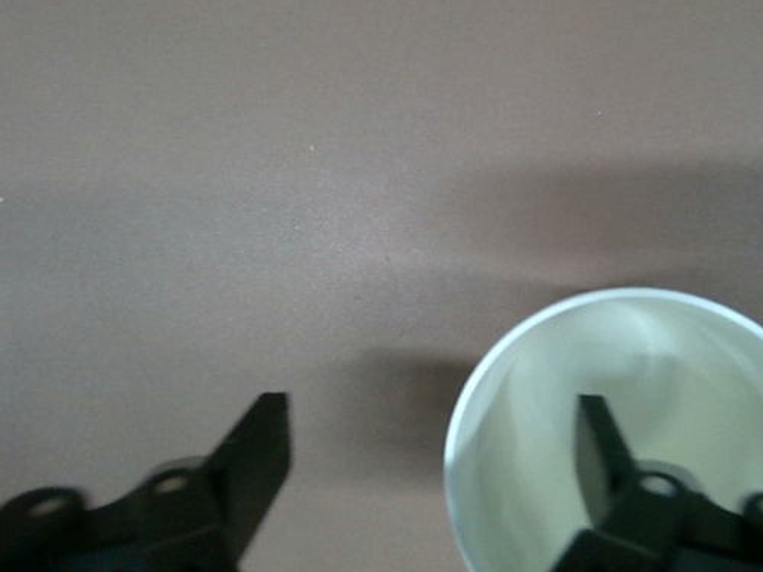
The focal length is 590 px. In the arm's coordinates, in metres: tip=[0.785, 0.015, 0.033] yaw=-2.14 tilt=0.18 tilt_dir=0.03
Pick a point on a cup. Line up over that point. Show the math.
Cup: pixel (710, 397)
Spot straight below the gripper: (450, 400)
Gap right in the image ≈ 0.081 m
Gap up in the image ≈ 0.005 m
Image right, in the arm's axes = (cos(yaw), sin(yaw)) = (cos(-2.14), sin(-2.14)) = (-0.539, -0.842)
Image up, in the arm's axes = (-sin(yaw), cos(yaw)) = (0.842, -0.539)
Move = gap right × image right + gap up × image up = 0.081 × (-0.539, -0.842) + 0.005 × (0.842, -0.539) = (-0.039, -0.071) m
Goal = tip + move = (0.785, 0.015) + (-0.039, -0.071) = (0.746, -0.056) m
Distance to move = √((-0.039)² + (-0.071)²) = 0.081 m
Lined up already (within 0.02 m)? 0.081 ≥ 0.02, so no
